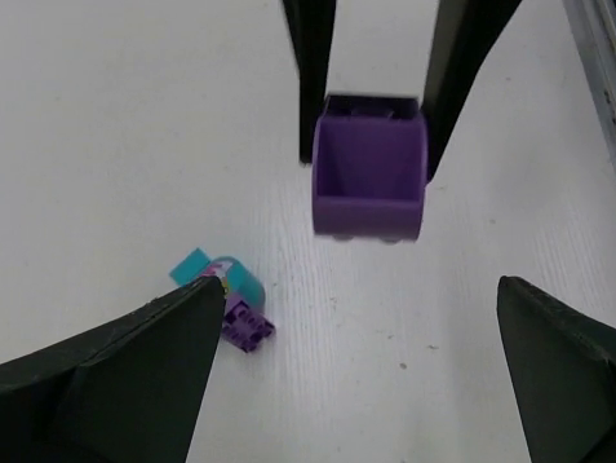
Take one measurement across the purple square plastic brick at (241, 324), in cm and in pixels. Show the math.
Physical size: about 2.8 cm
Endpoints: (229, 339), (253, 311)
Size in pixels = sqrt((253 - 229)^2 + (339 - 311)^2) = 37 px
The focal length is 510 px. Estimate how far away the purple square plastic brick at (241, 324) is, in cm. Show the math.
Distance = focal length * physical size / size in pixels = 510 * 2.8 / 37 = 38.6 cm
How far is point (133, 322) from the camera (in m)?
0.106
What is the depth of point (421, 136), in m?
0.149
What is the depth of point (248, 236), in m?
0.444
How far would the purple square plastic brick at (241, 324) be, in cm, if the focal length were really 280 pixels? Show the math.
Distance = focal length * physical size / size in pixels = 280 * 2.8 / 37 = 21.2 cm
